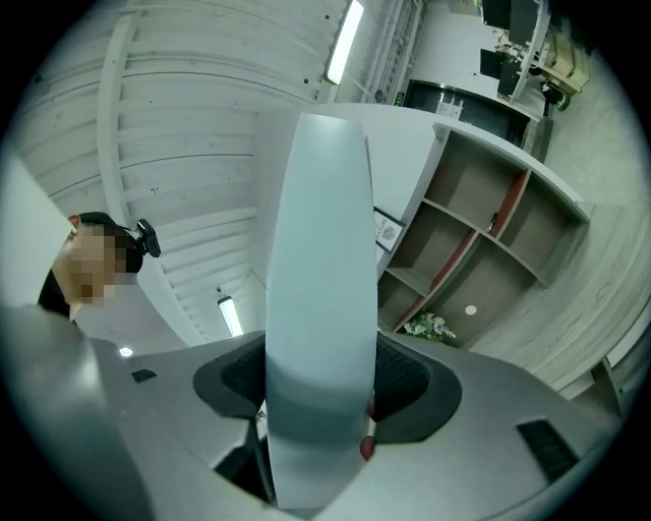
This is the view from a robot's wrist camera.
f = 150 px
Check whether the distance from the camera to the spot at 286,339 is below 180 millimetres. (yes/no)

Yes.

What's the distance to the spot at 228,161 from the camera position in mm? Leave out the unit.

1205

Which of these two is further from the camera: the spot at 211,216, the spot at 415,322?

spot at 211,216

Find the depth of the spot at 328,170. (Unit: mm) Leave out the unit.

99

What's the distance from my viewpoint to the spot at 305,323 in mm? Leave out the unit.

77

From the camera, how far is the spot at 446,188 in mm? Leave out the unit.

481

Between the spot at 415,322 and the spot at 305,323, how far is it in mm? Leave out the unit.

742

